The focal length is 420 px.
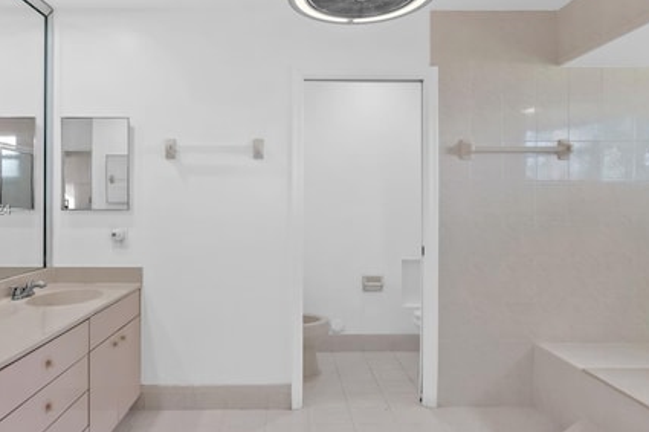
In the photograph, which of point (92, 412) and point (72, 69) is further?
point (72, 69)

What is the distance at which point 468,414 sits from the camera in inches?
103

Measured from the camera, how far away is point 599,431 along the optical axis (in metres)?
2.17

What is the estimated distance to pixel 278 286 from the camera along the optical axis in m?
2.60

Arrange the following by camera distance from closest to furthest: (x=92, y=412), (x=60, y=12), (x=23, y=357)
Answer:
1. (x=23, y=357)
2. (x=92, y=412)
3. (x=60, y=12)

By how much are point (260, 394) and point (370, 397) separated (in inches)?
29.1

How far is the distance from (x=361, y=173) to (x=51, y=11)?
250cm

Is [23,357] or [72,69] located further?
[72,69]

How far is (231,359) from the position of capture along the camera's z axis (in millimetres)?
2596

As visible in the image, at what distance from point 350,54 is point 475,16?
0.82m

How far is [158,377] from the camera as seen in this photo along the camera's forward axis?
8.39 ft

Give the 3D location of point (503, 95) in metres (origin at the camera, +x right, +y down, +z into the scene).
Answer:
(1.11, -0.75, 2.67)

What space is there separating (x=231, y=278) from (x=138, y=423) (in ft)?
3.19

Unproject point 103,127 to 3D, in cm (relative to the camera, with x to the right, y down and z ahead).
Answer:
(-134, -53, 245)

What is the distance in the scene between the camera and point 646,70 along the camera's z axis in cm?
272

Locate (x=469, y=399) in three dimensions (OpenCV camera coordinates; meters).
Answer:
(0.91, 1.16, 2.71)

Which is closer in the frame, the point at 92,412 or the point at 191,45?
the point at 92,412

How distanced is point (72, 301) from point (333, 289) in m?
2.07

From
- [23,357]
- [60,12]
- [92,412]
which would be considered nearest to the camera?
[23,357]

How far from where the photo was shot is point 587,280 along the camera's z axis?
2.72 meters

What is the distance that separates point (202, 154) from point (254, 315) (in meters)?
1.04

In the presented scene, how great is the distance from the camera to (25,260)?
7.44 feet

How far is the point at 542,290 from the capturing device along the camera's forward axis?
8.90ft
